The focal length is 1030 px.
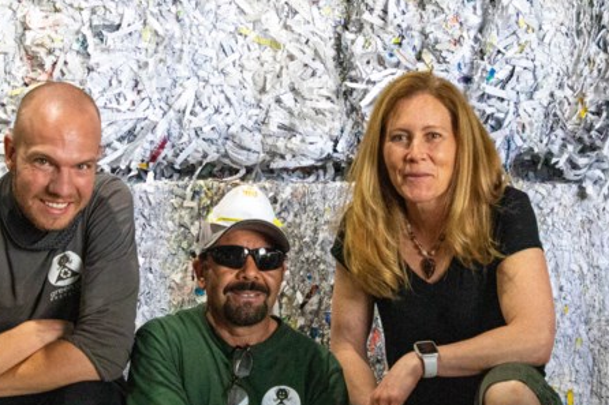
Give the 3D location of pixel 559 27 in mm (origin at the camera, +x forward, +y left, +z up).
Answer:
(2691, -656, 452)

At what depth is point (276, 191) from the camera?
2.68m

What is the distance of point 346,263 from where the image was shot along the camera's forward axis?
2268 millimetres

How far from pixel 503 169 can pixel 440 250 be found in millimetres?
313

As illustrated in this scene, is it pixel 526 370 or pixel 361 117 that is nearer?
pixel 526 370

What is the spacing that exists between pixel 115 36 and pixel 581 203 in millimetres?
1289

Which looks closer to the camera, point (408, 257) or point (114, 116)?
point (408, 257)

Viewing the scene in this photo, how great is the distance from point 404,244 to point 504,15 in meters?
0.76

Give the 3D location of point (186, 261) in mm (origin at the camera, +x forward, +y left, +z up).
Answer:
(2694, 312, -154)

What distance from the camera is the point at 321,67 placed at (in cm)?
274

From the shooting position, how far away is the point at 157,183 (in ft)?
8.84

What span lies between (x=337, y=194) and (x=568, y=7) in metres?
0.77

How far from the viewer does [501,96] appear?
8.72 feet

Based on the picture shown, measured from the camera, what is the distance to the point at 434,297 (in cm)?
219

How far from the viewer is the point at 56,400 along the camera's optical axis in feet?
7.48

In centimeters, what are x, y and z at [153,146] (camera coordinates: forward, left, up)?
(276, 41, 15)

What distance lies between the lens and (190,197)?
2680 mm

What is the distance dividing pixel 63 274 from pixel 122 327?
19cm

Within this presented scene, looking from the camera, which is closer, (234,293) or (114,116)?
(234,293)

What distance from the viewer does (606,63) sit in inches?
106

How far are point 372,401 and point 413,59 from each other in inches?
40.2
